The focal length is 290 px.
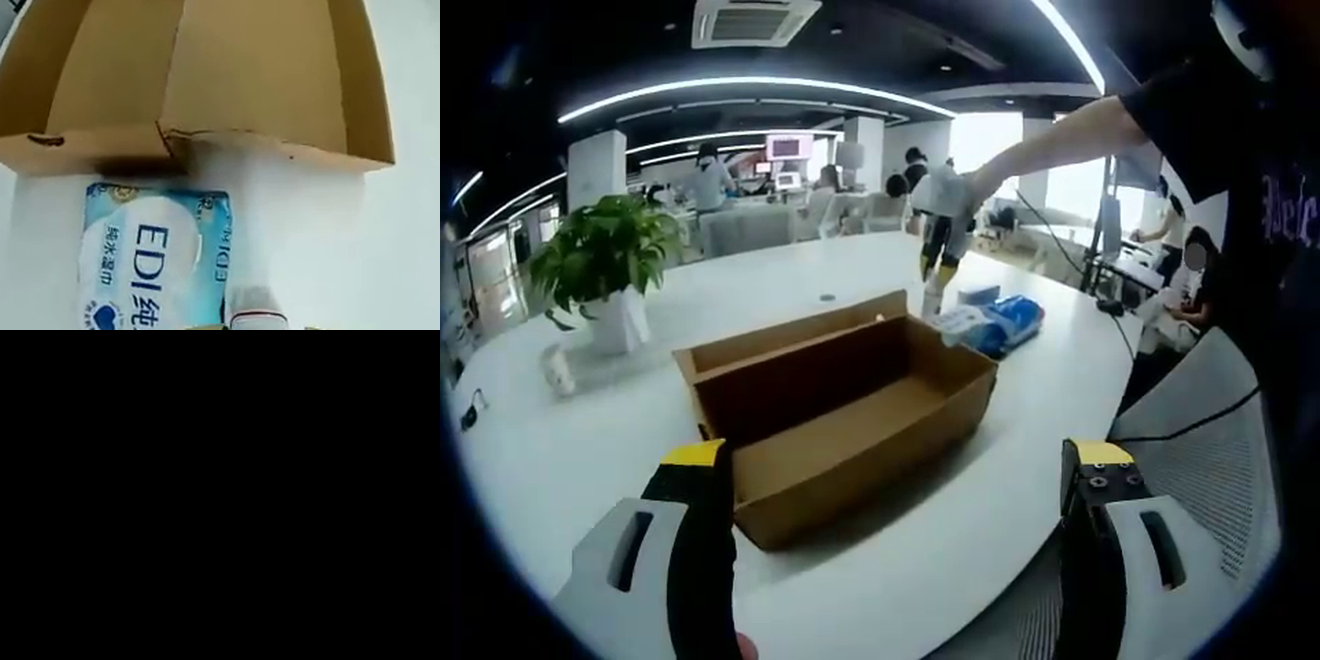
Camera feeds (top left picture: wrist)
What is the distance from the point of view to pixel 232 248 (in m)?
0.213

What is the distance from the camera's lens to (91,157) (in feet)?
0.624

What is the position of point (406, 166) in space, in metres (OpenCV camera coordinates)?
(0.167, -0.002, 0.223)

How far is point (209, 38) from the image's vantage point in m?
0.173

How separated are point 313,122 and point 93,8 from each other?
0.957 ft

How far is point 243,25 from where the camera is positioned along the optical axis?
0.637ft

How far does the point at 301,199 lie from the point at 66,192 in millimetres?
202

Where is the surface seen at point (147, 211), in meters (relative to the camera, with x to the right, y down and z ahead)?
(-0.042, 0.026, 0.162)

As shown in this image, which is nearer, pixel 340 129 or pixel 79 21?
pixel 340 129

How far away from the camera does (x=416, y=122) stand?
0.235 metres

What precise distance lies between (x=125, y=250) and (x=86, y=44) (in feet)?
0.784

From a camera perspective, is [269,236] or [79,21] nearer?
[269,236]

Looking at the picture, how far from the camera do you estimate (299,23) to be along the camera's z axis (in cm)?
23.4

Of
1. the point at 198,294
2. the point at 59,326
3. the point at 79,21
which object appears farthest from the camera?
the point at 79,21

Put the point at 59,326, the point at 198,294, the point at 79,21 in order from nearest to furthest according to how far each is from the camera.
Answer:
the point at 198,294
the point at 59,326
the point at 79,21

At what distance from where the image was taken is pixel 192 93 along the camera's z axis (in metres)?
0.159

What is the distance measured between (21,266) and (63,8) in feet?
0.846

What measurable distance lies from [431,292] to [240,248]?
17.9 centimetres

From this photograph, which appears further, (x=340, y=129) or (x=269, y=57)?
(x=340, y=129)

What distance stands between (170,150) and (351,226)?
0.496 ft

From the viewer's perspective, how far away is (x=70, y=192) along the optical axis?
23.3 cm

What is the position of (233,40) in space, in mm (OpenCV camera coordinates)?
(7, -85, 185)

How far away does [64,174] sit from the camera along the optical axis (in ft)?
0.772
